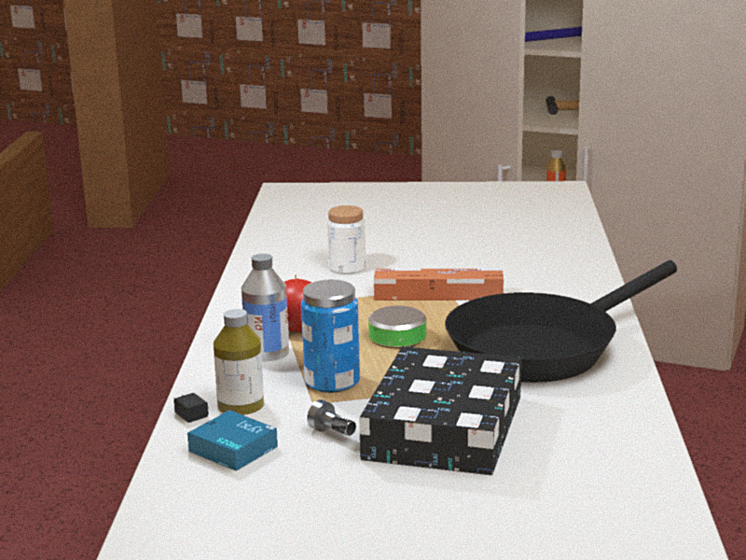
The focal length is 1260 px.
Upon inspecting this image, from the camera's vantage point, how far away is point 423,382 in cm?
157.5

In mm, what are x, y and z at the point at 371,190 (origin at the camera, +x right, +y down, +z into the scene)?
(-3, -179, 2530)

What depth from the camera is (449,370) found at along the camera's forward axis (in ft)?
5.270

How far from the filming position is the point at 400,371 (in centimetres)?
160.7

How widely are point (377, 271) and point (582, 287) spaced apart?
1.083ft

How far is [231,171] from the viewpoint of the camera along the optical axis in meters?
5.117

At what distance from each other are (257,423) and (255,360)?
0.098 meters

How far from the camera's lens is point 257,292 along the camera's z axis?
174.6 cm

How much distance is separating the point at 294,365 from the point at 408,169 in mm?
3377

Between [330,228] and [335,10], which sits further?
[335,10]

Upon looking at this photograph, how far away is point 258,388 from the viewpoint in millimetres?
1633

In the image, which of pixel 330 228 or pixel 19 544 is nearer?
pixel 330 228

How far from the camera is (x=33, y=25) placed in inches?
227.25

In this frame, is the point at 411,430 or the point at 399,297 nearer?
the point at 411,430

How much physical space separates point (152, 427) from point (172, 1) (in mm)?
2880

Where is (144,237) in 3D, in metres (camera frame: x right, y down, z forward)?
(-0.795, -0.147, 4.374)

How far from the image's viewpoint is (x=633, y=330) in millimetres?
1856
